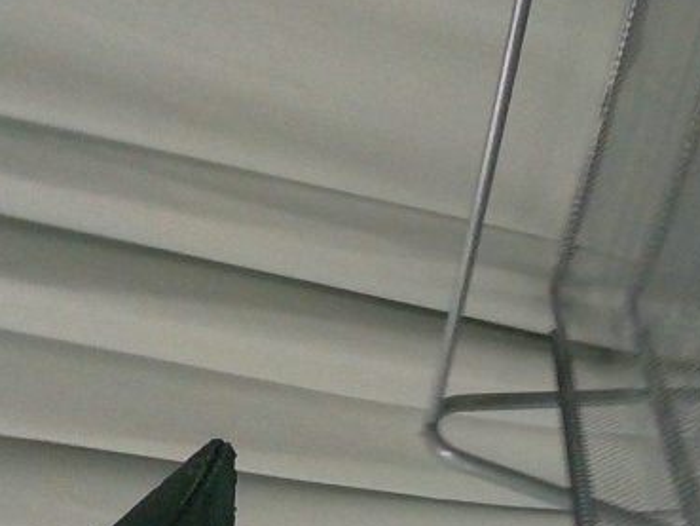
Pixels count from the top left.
sensor-to-spot at (302, 223) distance	480 millimeters.
the spot at (302, 223)–the spot at (389, 352) distance	106 millimeters.
the spot at (389, 473) camera range	595 millimeters.
the spot at (323, 76) camera range	447 millimeters.
the spot at (389, 352) range from camera	509 millimeters.
